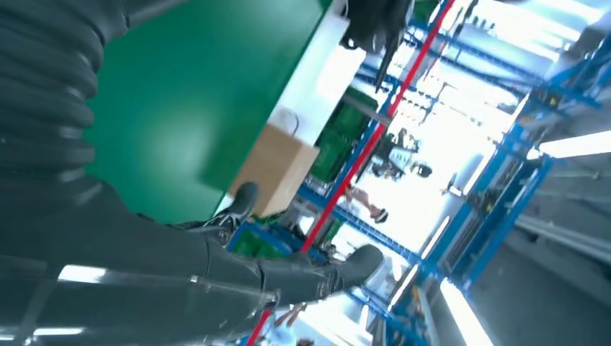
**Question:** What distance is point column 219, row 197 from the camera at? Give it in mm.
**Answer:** 771 mm

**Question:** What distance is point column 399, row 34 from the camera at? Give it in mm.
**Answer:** 839 mm

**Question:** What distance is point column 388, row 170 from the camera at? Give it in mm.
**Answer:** 4061 mm

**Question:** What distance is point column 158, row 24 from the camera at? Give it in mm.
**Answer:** 387 mm

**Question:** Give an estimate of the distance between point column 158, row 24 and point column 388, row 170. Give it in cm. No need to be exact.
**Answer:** 390 cm

